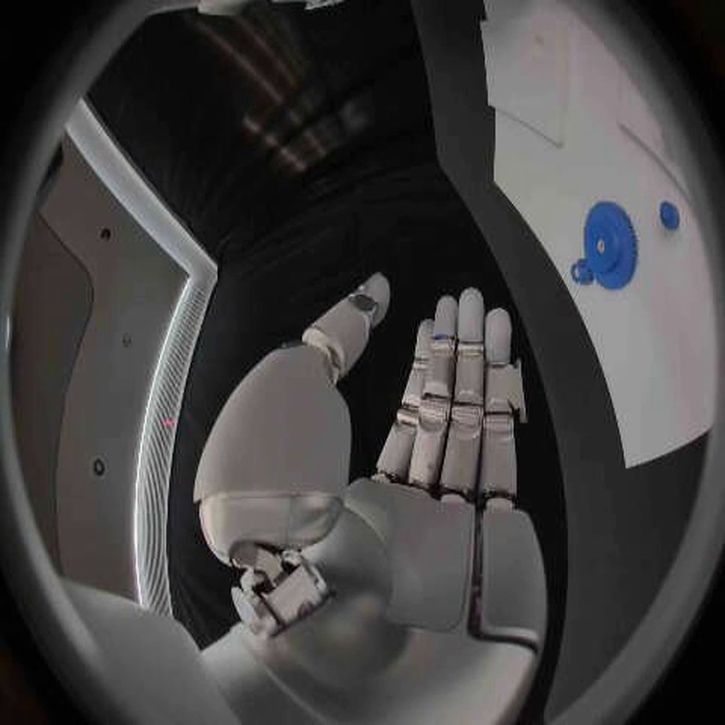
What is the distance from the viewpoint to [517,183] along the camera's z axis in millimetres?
196

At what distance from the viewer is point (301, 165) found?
39.92 inches

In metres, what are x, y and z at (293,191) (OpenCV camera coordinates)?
(-0.496, -0.949, 1.159)

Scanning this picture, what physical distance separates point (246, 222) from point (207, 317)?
648mm

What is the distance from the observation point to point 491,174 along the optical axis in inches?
9.98

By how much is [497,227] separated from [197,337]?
69.25 inches

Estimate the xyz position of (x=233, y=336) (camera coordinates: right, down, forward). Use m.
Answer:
(-0.819, -0.135, 1.097)

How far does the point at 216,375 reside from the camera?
40.97 inches

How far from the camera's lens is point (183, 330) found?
3.600 feet

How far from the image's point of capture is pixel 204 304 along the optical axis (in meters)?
1.259

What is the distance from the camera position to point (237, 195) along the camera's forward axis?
40.02 inches

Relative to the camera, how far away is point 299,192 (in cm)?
118.8

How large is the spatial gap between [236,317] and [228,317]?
0.087 meters

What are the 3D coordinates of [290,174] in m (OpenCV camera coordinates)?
(-0.484, -0.974, 1.045)

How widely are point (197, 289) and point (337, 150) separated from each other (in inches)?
50.49

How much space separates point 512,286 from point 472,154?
232mm

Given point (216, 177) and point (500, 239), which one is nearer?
point (500, 239)

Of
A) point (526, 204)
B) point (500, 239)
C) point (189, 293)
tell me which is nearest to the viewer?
point (526, 204)

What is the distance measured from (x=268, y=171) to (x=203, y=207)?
508 millimetres

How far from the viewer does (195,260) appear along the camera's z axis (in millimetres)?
1173

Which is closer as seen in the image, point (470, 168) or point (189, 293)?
point (470, 168)

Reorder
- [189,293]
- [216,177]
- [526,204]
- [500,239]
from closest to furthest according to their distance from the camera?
1. [526,204]
2. [500,239]
3. [216,177]
4. [189,293]

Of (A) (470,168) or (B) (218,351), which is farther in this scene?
(B) (218,351)
